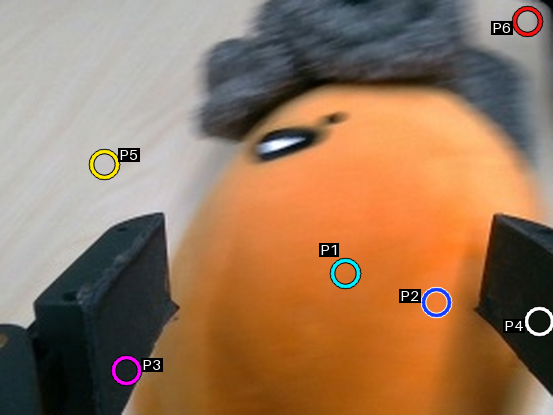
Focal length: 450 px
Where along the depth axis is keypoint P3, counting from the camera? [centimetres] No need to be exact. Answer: approximately 8 cm
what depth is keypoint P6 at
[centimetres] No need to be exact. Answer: approximately 36 cm
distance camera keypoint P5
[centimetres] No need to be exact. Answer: approximately 28 cm
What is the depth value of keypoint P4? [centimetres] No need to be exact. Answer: approximately 8 cm
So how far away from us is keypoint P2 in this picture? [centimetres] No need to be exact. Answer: approximately 10 cm
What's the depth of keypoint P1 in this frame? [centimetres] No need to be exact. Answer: approximately 11 cm
